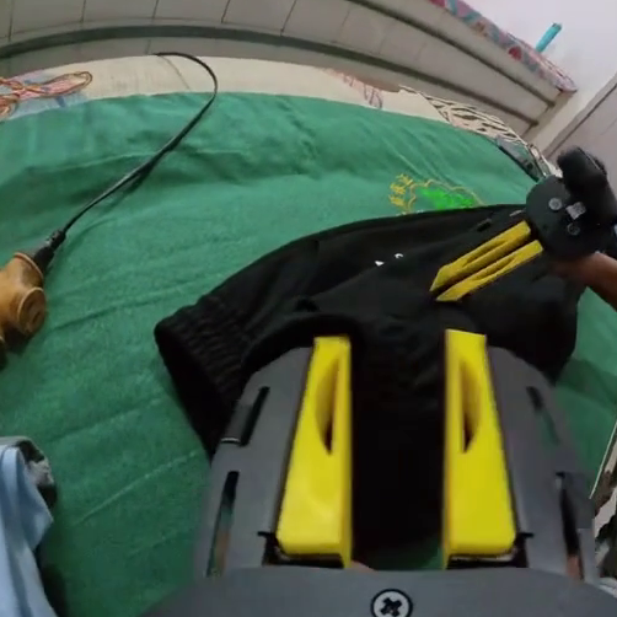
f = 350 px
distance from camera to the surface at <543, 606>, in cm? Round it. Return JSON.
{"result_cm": 3}

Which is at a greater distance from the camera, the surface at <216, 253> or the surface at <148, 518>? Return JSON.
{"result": "surface at <216, 253>"}

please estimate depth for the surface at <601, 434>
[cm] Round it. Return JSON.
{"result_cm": 37}

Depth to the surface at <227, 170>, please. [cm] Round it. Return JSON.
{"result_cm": 45}

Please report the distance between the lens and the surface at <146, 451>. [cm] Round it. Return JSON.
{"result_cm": 24}

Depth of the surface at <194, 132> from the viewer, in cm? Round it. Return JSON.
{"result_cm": 45}

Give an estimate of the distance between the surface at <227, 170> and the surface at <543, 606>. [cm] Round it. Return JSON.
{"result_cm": 50}

